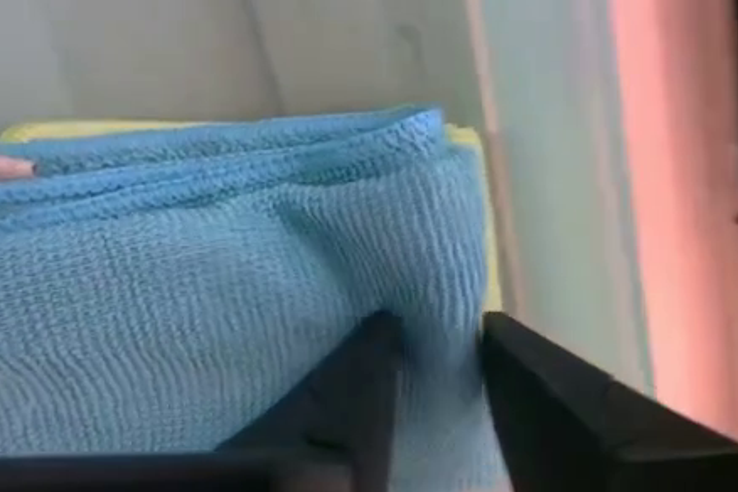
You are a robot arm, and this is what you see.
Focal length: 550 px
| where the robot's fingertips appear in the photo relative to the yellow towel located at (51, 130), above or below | below |
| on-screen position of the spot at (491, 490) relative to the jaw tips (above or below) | below |
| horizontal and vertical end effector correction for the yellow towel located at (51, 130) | 0.100 meters left, then 0.032 meters up |
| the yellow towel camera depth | 0.141 meters |
